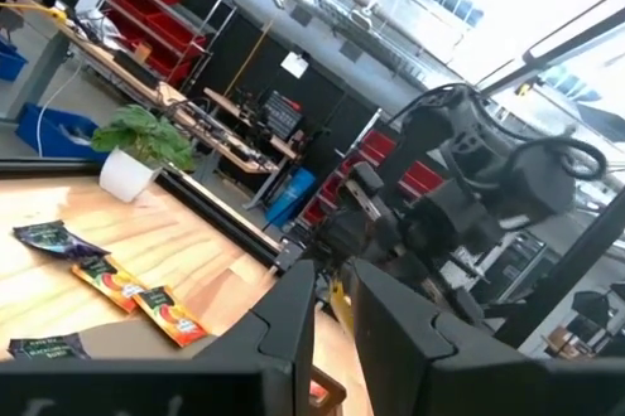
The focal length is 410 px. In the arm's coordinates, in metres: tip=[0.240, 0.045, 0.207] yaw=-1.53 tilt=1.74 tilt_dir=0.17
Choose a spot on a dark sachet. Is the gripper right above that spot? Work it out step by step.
Dark sachet: pixel (47, 236)
Spot straight below the gripper: below the image
Error right in the image: about -0.184 m
Error up in the image: about 0.307 m
Image right, in the arm's axes = (cos(yaw), sin(yaw)) = (cos(-1.53), sin(-1.53)) = (0.041, -0.999)
Image up, in the arm's axes = (-sin(yaw), cos(yaw)) = (0.999, 0.041)
Move = error right * image right + error up * image up = -0.184 * (0.041, -0.999) + 0.307 * (0.999, 0.041) = (0.299, 0.196) m
New position = tip + move = (0.240, 0.045) + (0.299, 0.196) = (0.539, 0.241) m
Distance to move = sqrt(0.299^2 + 0.196^2) = 0.358 m
Lined up (within 0.02 m)? 0.358 >= 0.02, so no
